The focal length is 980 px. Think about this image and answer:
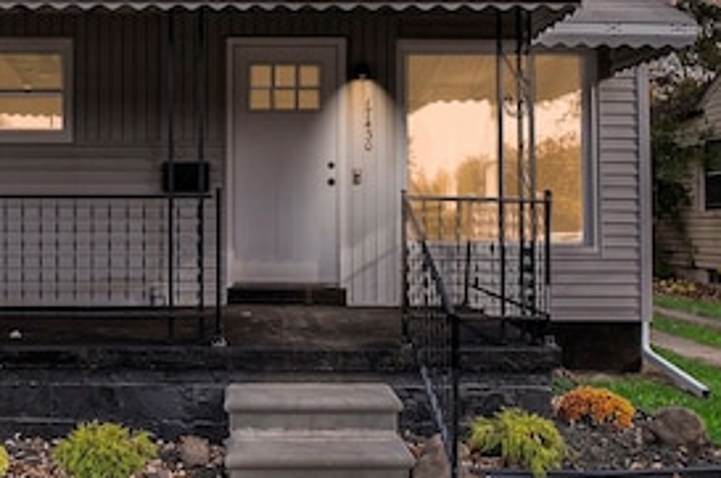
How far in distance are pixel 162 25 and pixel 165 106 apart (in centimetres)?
69

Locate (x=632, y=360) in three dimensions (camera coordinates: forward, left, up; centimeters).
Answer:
(933, -238, -107)

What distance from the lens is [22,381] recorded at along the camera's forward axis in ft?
19.1

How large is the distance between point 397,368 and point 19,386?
2.33 meters

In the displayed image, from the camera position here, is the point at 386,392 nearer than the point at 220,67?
Yes

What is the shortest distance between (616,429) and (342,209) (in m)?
2.96

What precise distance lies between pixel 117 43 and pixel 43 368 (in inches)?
129

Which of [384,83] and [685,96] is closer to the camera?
[384,83]

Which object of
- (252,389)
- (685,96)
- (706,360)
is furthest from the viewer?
(685,96)

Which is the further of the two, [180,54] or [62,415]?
[180,54]

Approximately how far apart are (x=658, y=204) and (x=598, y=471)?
16.3m

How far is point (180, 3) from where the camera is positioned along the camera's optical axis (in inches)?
230

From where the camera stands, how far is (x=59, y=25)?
26.0 feet

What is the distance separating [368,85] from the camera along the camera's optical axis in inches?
330

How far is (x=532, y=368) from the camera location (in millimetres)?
6371

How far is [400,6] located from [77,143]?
10.8ft

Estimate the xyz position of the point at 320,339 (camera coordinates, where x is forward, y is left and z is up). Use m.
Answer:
(6.49, 0.28, -0.65)

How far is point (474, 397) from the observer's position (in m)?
6.29

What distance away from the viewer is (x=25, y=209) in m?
7.82

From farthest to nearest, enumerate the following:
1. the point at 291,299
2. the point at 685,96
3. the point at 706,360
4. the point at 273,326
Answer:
the point at 685,96, the point at 706,360, the point at 291,299, the point at 273,326

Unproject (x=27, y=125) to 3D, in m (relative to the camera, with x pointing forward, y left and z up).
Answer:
(7.98, 2.83, 0.96)

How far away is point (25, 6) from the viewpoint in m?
5.79

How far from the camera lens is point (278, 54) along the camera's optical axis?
8.32m
